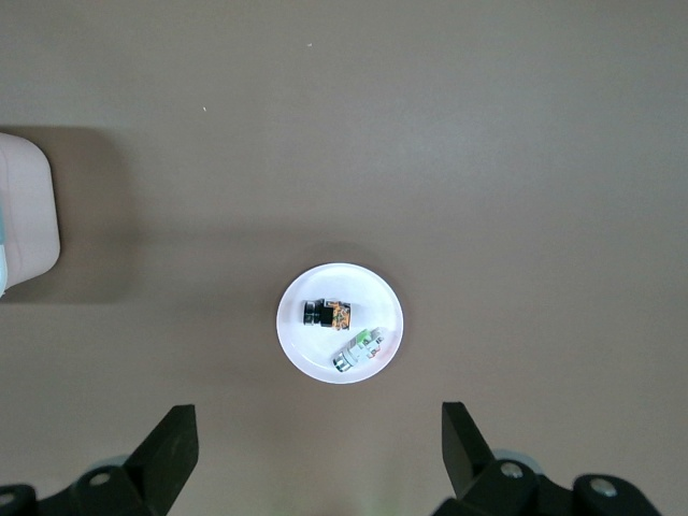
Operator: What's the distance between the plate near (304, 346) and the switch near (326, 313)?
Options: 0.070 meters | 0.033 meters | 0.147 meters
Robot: 0.070 meters
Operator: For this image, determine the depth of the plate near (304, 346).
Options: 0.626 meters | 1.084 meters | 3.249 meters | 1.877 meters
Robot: 0.626 meters
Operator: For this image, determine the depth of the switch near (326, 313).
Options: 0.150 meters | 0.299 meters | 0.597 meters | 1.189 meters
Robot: 0.597 meters
